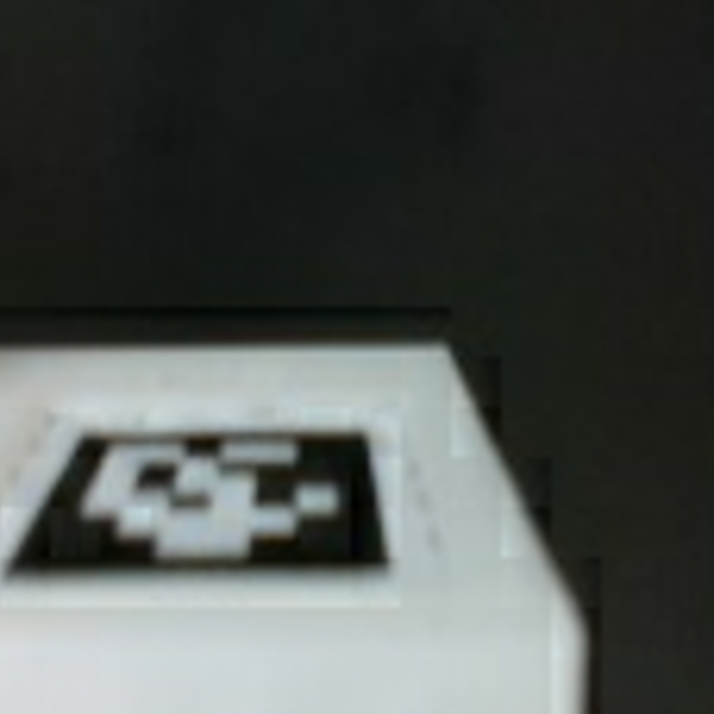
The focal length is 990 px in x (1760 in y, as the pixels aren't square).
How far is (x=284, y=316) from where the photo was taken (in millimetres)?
130

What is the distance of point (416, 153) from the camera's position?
128 mm

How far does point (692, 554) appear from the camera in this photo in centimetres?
13.7

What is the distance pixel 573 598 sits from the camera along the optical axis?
5.41 inches

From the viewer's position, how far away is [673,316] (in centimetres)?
13.3

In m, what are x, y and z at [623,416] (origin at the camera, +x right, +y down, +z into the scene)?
(0.036, 0.005, 0.134)

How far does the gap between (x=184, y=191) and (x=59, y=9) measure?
20mm

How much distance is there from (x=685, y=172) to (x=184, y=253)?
0.213ft

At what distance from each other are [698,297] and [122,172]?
76 millimetres

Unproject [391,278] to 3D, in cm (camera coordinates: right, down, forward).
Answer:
(0.4, -0.6, 13.0)

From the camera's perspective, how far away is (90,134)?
0.414 feet

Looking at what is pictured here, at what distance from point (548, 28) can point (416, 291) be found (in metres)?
0.025

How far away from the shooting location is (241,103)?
0.126 meters

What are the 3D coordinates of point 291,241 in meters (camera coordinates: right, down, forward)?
(-0.009, -0.008, 0.129)

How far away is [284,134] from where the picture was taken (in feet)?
0.417

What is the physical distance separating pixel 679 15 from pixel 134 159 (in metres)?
0.069

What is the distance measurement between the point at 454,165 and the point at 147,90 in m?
0.040

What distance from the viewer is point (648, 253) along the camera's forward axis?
0.131 metres
